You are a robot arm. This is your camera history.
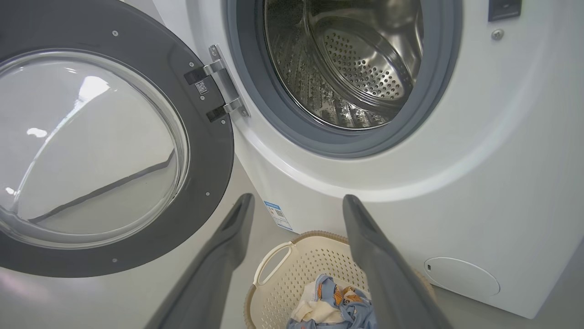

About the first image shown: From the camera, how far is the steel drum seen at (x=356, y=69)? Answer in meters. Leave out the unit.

0.548

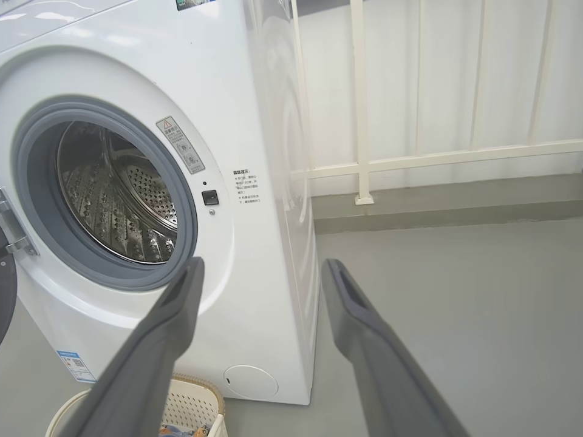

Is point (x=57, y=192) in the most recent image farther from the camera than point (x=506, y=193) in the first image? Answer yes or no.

yes

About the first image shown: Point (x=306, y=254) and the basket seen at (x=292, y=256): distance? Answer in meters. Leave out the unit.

0.033

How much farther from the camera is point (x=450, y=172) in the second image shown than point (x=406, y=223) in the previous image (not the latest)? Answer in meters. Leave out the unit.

0.839

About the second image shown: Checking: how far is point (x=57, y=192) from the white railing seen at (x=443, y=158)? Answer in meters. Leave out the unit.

1.132

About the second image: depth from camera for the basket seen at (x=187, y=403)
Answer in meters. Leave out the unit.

0.521

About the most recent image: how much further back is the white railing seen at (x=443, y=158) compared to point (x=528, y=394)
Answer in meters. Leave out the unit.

0.535

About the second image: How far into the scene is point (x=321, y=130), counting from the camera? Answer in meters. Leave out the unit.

1.086

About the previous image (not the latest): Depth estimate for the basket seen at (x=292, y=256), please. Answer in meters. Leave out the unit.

0.464

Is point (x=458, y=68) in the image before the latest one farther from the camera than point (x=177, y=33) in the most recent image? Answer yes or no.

no

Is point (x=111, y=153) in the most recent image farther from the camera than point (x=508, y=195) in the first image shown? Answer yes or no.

yes

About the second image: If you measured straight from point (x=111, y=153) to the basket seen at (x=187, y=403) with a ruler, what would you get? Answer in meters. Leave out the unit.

0.572

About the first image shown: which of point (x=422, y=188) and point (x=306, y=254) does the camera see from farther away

point (x=306, y=254)

